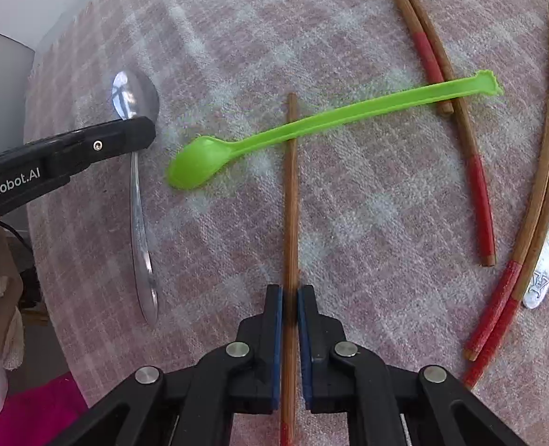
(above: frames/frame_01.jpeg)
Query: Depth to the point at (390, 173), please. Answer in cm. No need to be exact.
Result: 12 centimeters.
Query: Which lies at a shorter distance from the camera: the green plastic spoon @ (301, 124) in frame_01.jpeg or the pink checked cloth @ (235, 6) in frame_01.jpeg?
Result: The green plastic spoon.
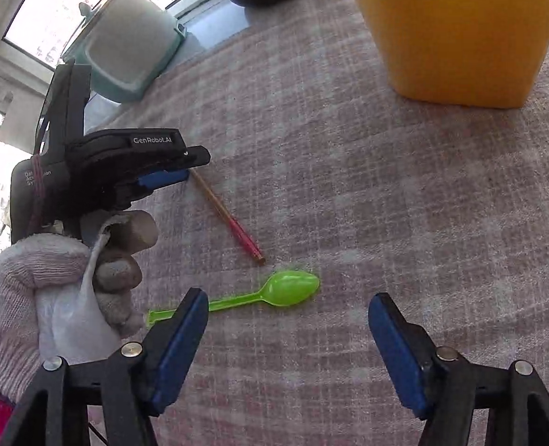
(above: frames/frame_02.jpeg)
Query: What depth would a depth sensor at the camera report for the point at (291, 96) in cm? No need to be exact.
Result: 25 centimeters.
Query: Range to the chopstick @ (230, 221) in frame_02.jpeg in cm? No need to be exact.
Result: 24 centimeters.
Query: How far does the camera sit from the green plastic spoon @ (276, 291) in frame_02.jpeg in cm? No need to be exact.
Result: 20 centimeters.
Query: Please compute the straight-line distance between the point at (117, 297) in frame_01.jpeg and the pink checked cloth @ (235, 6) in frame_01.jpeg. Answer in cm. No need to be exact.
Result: 21 centimeters.
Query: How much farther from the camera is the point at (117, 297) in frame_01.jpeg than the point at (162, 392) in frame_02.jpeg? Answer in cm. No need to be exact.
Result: 10 centimeters.
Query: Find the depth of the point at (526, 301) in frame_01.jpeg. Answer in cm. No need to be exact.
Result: 9 centimeters.
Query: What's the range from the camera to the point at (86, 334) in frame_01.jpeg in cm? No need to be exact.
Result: 18 centimeters.
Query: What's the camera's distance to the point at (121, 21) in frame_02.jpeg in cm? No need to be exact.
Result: 29 centimeters.
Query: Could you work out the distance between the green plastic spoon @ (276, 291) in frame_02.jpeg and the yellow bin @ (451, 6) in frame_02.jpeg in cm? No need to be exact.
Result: 20 centimeters.
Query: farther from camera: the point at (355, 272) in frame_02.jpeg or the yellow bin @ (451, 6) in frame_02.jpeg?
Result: The point at (355, 272) in frame_02.jpeg.
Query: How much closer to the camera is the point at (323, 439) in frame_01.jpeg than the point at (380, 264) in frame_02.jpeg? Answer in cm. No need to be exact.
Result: 6 centimeters.
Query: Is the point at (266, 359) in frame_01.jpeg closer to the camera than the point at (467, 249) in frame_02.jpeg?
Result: Yes.
